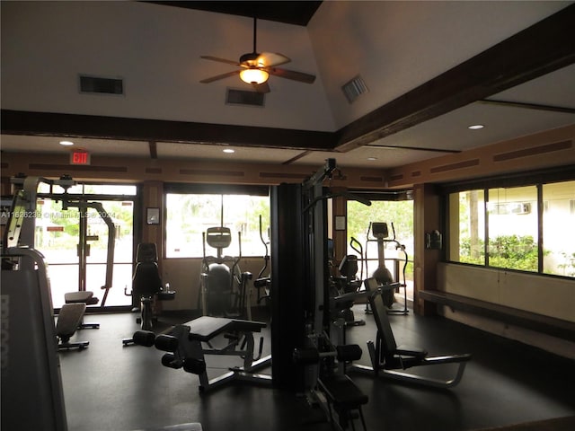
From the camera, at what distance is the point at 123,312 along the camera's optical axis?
21.0ft

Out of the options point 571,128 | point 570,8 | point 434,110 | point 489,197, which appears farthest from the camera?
point 489,197

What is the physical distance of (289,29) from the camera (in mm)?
3537

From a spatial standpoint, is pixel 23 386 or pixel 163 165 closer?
pixel 23 386

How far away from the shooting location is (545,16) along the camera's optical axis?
2.10 m

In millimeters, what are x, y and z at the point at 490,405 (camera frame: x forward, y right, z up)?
(3203, 1723, -1609)

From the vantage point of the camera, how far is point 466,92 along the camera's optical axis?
2686 mm

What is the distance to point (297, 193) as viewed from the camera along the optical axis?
11.8ft

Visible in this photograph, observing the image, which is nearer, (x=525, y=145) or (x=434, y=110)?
(x=434, y=110)

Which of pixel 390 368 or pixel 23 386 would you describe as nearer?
pixel 23 386

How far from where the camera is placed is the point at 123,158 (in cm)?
603

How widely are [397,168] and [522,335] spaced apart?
3325 millimetres

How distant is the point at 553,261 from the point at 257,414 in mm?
3942

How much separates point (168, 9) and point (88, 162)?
2.99m

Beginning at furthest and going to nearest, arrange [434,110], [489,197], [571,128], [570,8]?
[489,197]
[571,128]
[434,110]
[570,8]

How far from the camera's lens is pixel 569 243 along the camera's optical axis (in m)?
4.42

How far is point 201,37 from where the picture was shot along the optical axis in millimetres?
3443

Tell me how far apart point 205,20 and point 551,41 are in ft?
8.65

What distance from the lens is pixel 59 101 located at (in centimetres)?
375

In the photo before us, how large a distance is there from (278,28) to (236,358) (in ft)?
11.5

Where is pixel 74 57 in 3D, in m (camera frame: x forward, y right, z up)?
(3.38, -1.91, 1.42)

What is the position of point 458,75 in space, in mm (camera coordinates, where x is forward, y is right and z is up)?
(2746, 1242, 1014)

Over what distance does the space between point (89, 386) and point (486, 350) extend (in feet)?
14.5
